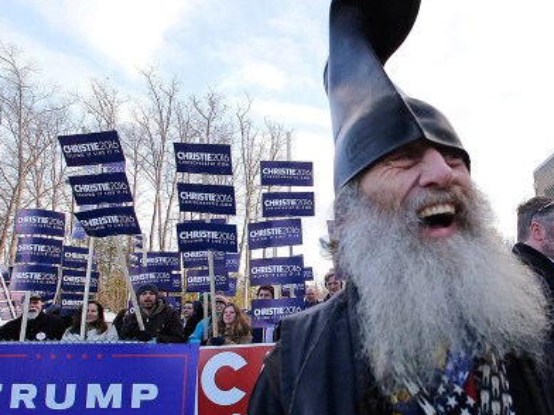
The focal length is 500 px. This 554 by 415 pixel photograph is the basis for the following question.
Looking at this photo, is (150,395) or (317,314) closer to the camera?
(317,314)

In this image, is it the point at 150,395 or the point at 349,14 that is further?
the point at 150,395

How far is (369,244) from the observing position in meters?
1.33

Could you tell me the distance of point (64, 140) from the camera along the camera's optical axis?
712 cm

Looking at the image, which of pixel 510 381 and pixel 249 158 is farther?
pixel 249 158

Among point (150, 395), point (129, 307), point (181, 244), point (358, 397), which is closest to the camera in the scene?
point (358, 397)

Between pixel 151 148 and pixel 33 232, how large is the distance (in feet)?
68.8

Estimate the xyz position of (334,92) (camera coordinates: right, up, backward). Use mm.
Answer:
(174, 338, -1534)

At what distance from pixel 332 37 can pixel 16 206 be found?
29410 mm

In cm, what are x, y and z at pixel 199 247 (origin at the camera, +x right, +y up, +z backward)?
(-108, -59, -718)

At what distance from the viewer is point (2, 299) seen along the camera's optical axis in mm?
13880

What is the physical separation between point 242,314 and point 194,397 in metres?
2.65

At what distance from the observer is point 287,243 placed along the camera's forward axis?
7771 millimetres

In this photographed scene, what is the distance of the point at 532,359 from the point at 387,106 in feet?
2.40

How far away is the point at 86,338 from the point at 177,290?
6.24 metres

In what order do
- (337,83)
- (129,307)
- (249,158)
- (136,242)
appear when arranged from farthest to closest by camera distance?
1. (249,158)
2. (136,242)
3. (129,307)
4. (337,83)

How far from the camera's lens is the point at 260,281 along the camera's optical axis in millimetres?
7379

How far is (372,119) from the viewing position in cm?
132

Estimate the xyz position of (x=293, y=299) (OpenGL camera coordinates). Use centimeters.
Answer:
(24, -130, -692)

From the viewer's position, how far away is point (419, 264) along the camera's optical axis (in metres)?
1.26

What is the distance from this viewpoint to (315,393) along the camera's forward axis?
1.03 metres

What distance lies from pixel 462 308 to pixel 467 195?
0.34m

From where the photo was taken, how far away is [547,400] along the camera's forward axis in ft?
3.56
